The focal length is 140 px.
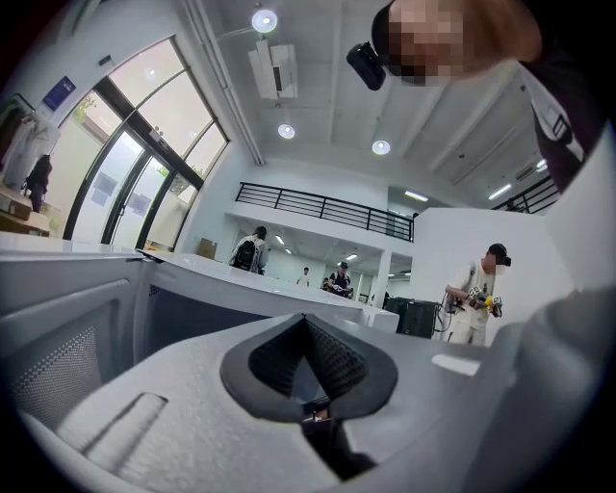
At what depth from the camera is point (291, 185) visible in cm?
431.8

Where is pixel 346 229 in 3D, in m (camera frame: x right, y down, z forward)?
(1.149, -0.438, 4.009)

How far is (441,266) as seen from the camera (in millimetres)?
2658

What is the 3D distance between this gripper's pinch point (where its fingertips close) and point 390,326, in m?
0.214

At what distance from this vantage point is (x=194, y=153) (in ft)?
8.916

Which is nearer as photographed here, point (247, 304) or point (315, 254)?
point (247, 304)

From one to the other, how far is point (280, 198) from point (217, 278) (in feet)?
14.483

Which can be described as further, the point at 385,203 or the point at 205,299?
the point at 385,203

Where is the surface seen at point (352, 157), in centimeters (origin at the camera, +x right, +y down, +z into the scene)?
(155.1, -293.6, 431.3)

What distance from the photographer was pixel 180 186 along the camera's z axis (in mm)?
2661

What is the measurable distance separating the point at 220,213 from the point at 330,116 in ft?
13.890

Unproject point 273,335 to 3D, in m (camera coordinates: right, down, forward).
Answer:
(-0.018, 0.051, 0.074)

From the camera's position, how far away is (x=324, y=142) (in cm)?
424.8

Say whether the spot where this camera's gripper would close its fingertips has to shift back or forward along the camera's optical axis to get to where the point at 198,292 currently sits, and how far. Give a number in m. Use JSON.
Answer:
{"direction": "forward", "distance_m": 0.024}

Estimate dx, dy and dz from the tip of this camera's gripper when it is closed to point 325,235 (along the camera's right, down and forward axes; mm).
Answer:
(529, -321, 3863)

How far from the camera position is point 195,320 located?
5.12 inches

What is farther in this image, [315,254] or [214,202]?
[315,254]

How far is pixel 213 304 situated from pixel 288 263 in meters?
5.460

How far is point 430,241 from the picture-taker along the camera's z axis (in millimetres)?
3146

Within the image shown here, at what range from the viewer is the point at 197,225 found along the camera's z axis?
10.452 ft

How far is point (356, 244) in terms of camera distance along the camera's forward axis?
395.9 cm

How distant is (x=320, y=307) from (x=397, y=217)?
486.9cm

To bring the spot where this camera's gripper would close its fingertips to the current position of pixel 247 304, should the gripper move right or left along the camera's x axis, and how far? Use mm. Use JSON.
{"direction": "left", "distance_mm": 76}

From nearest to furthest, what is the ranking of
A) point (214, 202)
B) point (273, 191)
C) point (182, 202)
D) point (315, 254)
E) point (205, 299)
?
point (205, 299) < point (182, 202) < point (214, 202) < point (273, 191) < point (315, 254)

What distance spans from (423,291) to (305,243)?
12.165ft

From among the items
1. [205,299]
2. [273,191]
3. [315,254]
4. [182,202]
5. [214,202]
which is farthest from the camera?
[315,254]

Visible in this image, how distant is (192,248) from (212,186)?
1.719 meters
